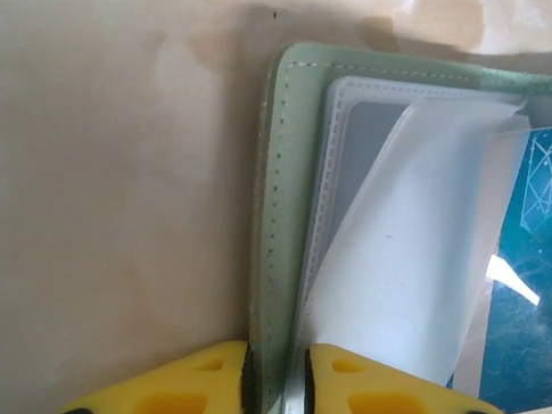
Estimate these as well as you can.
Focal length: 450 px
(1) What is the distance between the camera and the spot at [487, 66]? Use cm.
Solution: From the lens, the spot at [487, 66] is about 11.4 cm away.
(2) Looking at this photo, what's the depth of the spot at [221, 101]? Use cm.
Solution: In camera coordinates, the spot at [221, 101] has a depth of 7.8 cm.
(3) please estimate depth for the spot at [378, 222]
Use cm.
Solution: The spot at [378, 222] appears at a camera distance of 9.7 cm.
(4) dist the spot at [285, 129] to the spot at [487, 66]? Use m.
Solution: distance from the spot at [285, 129] to the spot at [487, 66] is roughly 0.064 m
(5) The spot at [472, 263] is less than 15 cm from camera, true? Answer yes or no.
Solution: Yes.
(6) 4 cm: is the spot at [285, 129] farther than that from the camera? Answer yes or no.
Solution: Yes.
